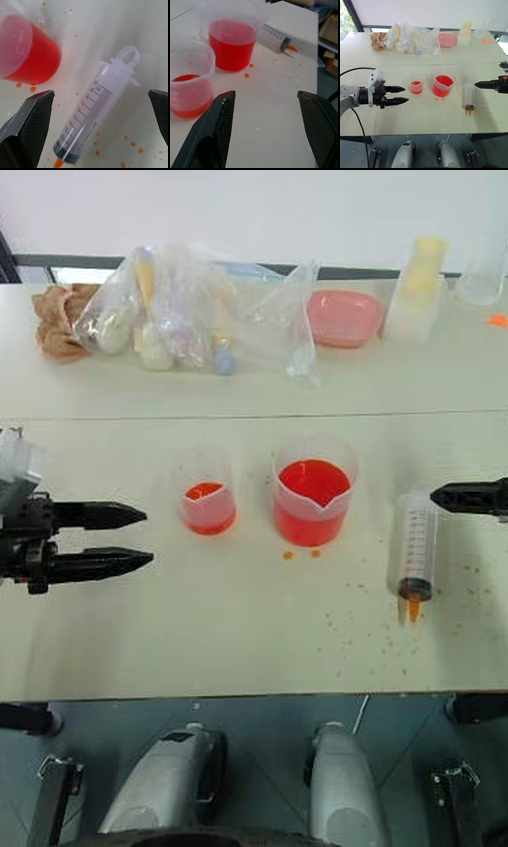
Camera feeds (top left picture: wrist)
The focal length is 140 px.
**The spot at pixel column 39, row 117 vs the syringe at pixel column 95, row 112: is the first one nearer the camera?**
Yep

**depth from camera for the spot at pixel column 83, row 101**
Roughly 148 mm

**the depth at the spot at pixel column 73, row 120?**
Roughly 147 mm

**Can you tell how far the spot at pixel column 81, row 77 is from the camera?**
Roughly 185 mm

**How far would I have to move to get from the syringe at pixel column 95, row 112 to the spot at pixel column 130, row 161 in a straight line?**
Roughly 63 mm

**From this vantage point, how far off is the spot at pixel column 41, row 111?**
Roughly 77 mm

